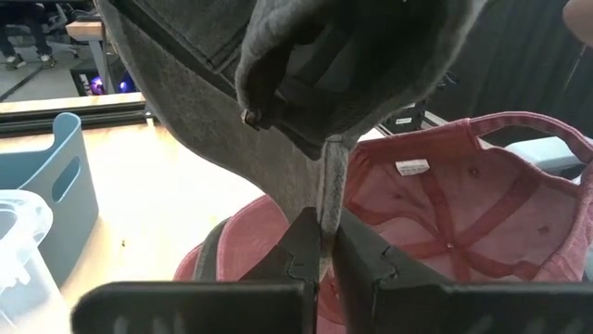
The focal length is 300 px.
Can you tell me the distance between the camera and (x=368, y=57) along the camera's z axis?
0.095 m

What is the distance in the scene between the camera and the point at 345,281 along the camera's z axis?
83 mm

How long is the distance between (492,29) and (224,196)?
228.7cm

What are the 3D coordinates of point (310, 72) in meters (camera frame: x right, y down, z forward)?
(0.005, -0.035, 0.109)

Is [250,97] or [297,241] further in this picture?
[250,97]

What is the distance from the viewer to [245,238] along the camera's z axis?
10.50 inches

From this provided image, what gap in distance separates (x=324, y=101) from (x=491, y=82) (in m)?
2.414

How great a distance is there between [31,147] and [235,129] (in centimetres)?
54.5

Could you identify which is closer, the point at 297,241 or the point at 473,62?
the point at 297,241

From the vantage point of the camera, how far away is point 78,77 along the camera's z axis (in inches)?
87.07

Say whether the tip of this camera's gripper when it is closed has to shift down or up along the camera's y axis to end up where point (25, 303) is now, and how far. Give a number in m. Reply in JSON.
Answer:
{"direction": "down", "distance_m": 0.056}

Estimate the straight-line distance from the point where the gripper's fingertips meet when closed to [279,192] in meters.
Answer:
0.046

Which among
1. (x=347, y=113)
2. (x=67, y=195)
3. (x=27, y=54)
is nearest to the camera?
(x=347, y=113)

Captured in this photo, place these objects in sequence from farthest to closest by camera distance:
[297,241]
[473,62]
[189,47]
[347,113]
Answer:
1. [473,62]
2. [189,47]
3. [347,113]
4. [297,241]

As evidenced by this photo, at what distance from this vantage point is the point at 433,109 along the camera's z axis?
2643 mm

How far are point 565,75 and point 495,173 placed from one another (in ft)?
6.471

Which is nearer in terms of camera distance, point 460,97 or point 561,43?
point 561,43

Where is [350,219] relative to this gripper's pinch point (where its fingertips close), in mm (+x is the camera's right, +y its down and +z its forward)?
(6, -4, -16)

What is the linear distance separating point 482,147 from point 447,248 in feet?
0.311

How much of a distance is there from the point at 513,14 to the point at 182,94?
2348mm

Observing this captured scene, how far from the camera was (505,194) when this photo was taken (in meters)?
0.251

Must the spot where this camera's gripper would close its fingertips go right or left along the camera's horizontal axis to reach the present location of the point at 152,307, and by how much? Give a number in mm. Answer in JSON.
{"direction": "left", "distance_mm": 27}

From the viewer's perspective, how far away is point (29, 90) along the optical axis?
115.14 inches

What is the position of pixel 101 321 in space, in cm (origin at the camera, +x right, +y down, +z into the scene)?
(-2.4, 1.8, 3.6)

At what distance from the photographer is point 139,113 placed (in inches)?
23.17

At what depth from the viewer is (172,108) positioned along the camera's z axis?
14.4 centimetres

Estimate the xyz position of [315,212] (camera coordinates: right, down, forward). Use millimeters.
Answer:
(6, 14, 99)
